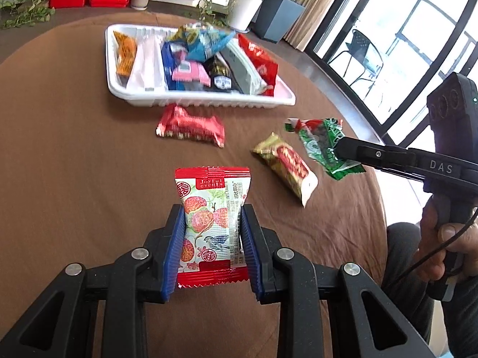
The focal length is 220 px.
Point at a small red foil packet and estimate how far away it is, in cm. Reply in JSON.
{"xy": [192, 127], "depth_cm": 23.0}
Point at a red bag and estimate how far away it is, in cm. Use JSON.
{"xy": [261, 62], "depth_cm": 31.1}
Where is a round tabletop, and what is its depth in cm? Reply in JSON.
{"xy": [56, 158], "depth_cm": 16.4}
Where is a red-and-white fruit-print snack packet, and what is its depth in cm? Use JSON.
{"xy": [212, 223], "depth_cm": 11.0}
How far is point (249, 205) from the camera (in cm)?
11.6
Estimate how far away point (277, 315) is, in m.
0.144
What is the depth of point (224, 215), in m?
0.112
